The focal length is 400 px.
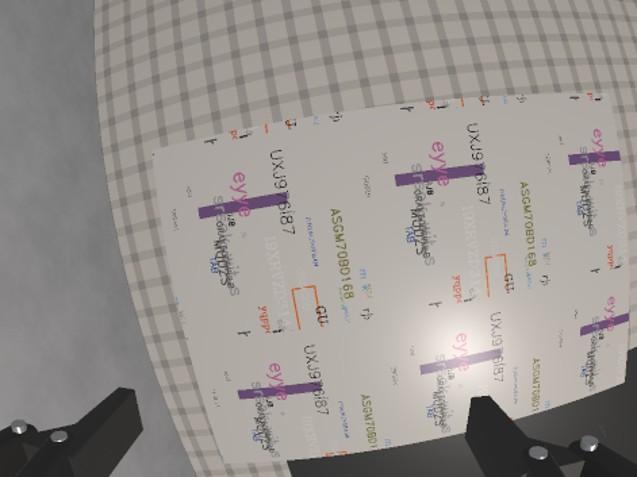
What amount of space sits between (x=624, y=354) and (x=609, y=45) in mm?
223

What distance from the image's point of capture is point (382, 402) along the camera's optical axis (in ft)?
0.742

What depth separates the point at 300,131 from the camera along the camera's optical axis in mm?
215

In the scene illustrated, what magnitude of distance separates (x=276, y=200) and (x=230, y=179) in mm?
29

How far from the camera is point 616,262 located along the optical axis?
8.29 inches

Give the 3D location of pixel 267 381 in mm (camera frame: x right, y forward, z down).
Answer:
(-32, 229, 87)

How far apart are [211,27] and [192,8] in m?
0.021

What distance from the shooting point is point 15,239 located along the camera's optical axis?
277 millimetres

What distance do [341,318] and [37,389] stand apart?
10.60 inches

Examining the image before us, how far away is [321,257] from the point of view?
0.723 feet

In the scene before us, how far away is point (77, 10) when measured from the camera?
39.2 centimetres

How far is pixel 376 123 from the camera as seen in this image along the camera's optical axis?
0.212 metres

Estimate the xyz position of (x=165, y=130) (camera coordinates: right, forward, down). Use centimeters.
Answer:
(-9.2, 22.0, -6.5)

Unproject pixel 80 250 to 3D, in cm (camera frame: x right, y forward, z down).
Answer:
(-25.7, 37.4, 1.2)

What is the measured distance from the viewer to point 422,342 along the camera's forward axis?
0.727ft

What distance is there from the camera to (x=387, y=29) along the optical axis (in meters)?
0.208
